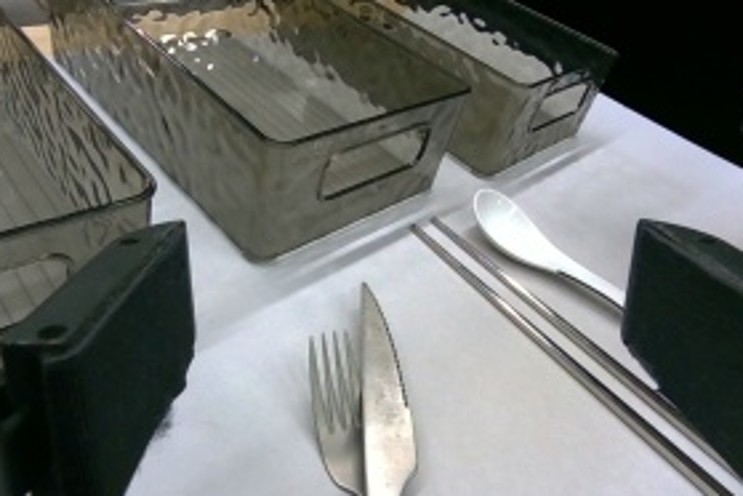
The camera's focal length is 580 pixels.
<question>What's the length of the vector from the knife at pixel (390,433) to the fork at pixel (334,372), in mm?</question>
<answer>42</answer>
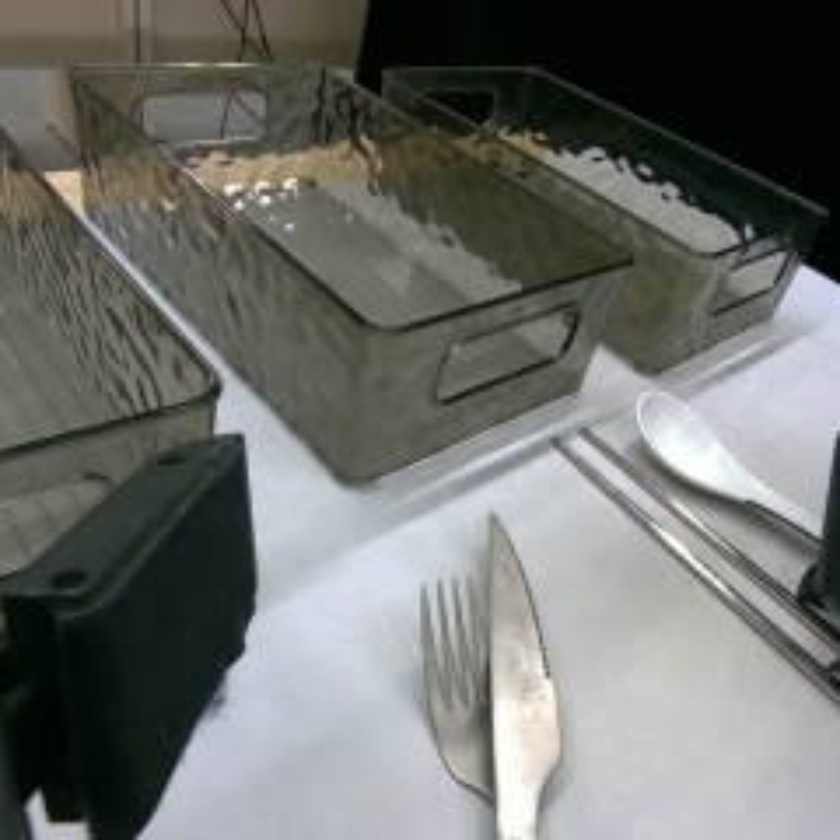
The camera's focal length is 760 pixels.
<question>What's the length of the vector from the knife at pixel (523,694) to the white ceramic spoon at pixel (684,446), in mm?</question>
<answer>160</answer>
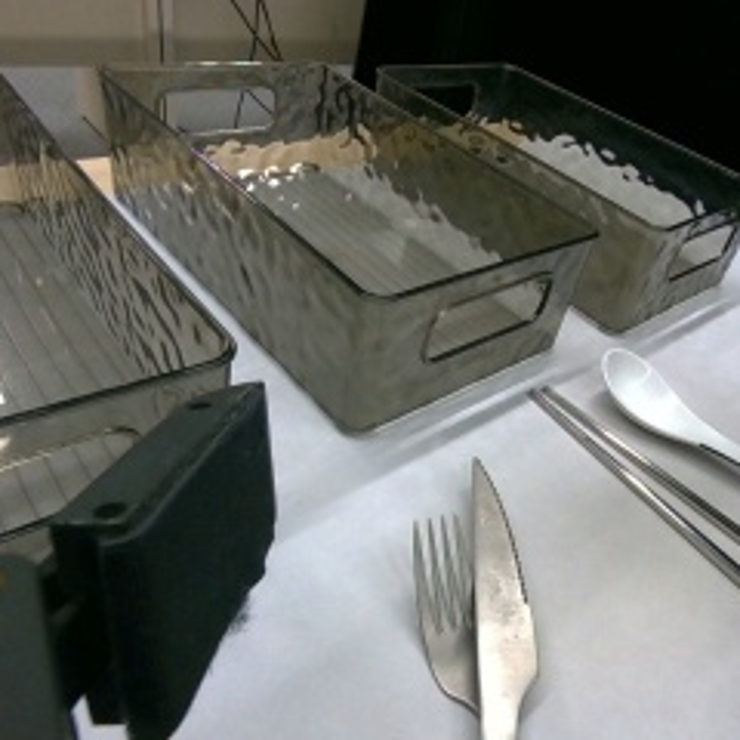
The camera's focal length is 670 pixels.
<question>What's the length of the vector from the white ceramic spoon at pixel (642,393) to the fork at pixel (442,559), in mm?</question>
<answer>151</answer>
